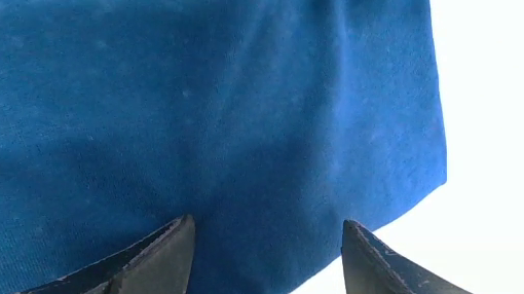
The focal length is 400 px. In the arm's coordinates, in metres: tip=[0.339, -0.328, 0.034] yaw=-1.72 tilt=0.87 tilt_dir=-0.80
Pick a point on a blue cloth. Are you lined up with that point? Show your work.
Blue cloth: at (190, 84)
Spot straight below the gripper: (239, 213)
Gap right in the image ≈ -0.019 m
Gap up in the image ≈ 0.052 m
Image right, in the arm's axes = (cos(yaw), sin(yaw)) = (cos(-1.72), sin(-1.72)) = (-0.149, -0.989)
Image up, in the arm's axes = (-sin(yaw), cos(yaw)) = (0.989, -0.149)
Move = gap right × image right + gap up × image up = -0.019 × (-0.149, -0.989) + 0.052 × (0.989, -0.149) = (0.054, 0.011) m
Goal = tip + move = (0.339, -0.328) + (0.054, 0.011) = (0.393, -0.317) m
Distance to move = √(0.054² + 0.011²) = 0.055 m
Lined up (within 0.02 m)? 0.055 ≥ 0.02, so no
